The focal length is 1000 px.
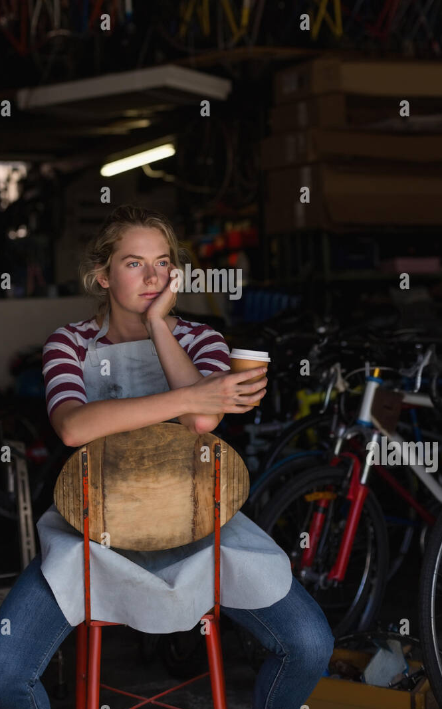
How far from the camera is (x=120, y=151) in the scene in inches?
359

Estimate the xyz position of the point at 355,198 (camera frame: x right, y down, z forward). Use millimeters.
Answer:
(828, -964, 6178)

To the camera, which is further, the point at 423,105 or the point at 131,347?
the point at 423,105

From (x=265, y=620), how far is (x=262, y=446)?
226 centimetres

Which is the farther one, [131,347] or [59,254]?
[59,254]

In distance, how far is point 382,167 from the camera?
249 inches

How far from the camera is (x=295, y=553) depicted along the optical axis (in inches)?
142

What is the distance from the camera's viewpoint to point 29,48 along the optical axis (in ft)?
23.5

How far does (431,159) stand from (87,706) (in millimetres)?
4831

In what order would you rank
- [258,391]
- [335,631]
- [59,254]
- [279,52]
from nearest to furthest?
1. [258,391]
2. [335,631]
3. [279,52]
4. [59,254]

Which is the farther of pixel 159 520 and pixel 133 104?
pixel 133 104

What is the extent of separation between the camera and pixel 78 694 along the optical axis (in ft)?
7.87

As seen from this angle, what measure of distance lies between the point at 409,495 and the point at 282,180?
3.04 metres

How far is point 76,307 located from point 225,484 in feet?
16.6

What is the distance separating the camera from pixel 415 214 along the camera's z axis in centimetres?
634

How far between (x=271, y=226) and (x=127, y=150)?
2.90 metres

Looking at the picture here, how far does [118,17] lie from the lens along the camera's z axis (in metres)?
7.25

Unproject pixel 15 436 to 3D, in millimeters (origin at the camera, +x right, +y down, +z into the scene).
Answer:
(-1183, 470, 5793)

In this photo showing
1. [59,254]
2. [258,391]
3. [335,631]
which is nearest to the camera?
[258,391]

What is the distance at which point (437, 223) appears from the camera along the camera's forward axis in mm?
6414

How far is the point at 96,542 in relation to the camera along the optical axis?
7.39 ft

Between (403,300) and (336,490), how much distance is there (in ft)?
8.44

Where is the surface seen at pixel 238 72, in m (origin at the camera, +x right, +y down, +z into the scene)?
(0.12, -1.93, 6.82)
